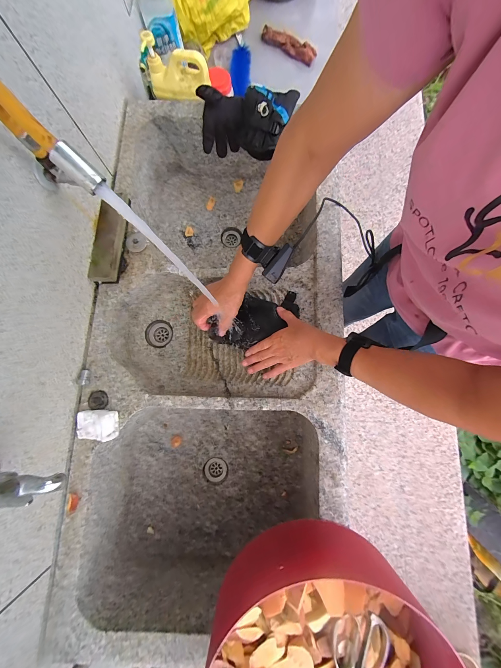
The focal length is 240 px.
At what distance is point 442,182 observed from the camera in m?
0.194

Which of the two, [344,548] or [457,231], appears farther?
[344,548]

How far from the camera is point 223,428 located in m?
0.662

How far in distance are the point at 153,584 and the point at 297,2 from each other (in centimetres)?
185.3

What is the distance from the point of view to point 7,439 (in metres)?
0.349

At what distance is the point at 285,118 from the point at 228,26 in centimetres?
59.4

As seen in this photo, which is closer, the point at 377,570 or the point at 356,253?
the point at 377,570

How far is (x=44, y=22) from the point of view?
1.266 feet

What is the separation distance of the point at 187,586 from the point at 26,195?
31.21 inches

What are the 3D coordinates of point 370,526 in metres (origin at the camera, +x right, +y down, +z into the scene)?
(0.570, 0.912, 1.101)

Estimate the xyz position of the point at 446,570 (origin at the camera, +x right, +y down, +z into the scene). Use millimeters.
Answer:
(879, 1062, 1037)

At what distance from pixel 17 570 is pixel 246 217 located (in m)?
0.922

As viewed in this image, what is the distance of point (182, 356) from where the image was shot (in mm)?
582

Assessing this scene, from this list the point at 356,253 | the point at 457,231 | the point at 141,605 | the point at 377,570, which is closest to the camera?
the point at 457,231

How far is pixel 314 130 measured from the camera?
27.9 cm

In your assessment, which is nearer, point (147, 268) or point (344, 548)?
point (344, 548)

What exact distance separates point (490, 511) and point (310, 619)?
61.43 inches

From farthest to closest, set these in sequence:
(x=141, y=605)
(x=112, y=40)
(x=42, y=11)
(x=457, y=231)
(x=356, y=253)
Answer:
(x=356, y=253)
(x=112, y=40)
(x=141, y=605)
(x=42, y=11)
(x=457, y=231)

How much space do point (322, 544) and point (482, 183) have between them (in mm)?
493

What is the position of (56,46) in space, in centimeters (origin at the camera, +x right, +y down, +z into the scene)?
(-32.4, -48.0, 41.0)

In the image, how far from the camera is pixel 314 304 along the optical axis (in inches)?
20.68

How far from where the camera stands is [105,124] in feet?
1.789

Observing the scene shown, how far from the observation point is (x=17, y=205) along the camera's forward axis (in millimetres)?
353
